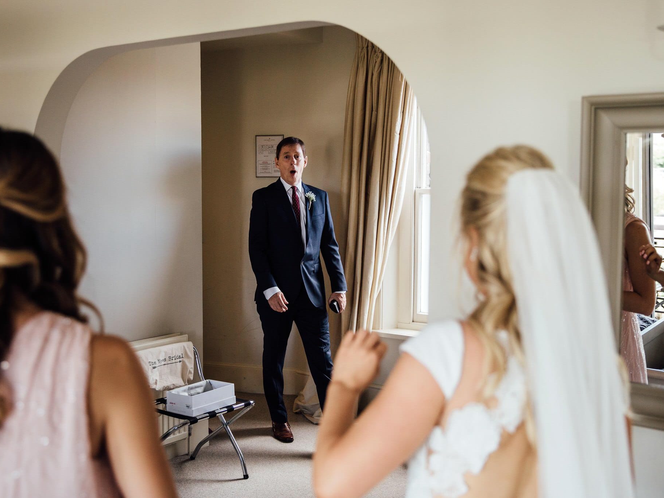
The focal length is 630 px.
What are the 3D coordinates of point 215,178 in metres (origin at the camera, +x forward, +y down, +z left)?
(5.23, -0.58, 0.97)

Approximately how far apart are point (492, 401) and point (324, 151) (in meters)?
3.89

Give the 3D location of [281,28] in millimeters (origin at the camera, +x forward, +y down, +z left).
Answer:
(2427, -850, 194)

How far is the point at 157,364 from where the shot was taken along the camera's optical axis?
11.7 ft

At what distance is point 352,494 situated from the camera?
1091mm

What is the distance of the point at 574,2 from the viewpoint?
186 centimetres

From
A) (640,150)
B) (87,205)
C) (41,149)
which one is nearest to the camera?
(41,149)

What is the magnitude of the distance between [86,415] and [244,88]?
4408 millimetres

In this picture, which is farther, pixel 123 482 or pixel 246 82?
pixel 246 82

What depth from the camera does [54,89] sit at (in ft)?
9.43

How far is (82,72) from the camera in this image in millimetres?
2904

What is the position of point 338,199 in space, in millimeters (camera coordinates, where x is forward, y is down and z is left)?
(4816, -377, -49)

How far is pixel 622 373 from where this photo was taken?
1.34 metres

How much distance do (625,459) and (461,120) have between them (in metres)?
1.17

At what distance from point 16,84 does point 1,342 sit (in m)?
2.32

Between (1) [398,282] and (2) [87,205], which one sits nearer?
(2) [87,205]

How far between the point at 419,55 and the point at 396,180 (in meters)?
2.27

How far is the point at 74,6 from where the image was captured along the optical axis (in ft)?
9.00

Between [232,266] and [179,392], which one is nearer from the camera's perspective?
[179,392]

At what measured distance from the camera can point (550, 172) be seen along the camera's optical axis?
112 centimetres

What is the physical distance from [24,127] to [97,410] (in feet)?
7.60

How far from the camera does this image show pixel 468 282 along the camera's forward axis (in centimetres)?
200

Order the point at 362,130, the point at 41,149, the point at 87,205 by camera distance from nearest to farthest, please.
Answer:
the point at 41,149 < the point at 87,205 < the point at 362,130
